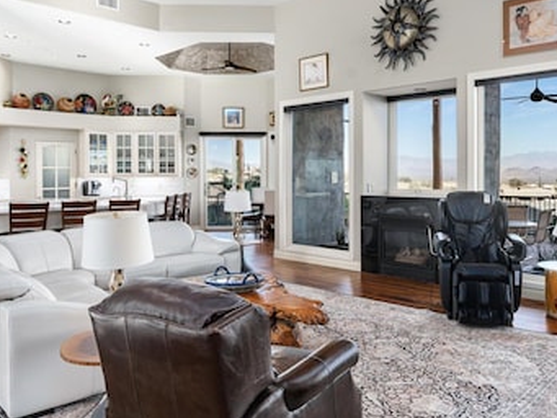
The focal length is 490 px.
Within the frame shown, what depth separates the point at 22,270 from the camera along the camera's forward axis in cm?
449

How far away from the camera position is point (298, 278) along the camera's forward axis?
6025 mm

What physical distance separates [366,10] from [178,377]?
18.5ft

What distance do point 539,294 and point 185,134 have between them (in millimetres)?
8368

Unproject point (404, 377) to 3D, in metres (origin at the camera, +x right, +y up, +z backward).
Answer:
(0.79, -1.04, -3.01)

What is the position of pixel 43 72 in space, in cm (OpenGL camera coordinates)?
(-471, 282, -1052)

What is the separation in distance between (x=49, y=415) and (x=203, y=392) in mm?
1723

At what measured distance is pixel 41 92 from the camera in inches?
413

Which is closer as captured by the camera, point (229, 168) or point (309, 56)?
point (309, 56)

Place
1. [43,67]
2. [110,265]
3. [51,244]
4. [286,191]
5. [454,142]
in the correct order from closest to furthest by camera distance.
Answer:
[110,265], [51,244], [454,142], [286,191], [43,67]

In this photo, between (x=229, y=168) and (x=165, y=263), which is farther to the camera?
(x=229, y=168)

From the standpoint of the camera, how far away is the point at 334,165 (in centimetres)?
691

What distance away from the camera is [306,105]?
23.1 feet

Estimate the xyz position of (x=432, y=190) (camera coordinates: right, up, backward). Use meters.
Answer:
(1.94, 0.24, -5.87)

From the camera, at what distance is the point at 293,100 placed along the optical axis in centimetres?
714

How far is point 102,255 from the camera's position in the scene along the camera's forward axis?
2472 mm

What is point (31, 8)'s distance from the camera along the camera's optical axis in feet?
21.9

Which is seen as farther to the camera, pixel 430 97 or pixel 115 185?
pixel 115 185

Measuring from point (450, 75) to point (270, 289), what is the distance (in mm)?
3346

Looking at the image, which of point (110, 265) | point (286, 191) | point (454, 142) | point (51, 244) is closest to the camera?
point (110, 265)

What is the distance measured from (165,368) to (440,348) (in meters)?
2.44

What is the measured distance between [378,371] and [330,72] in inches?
177

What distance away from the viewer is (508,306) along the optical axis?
3806mm
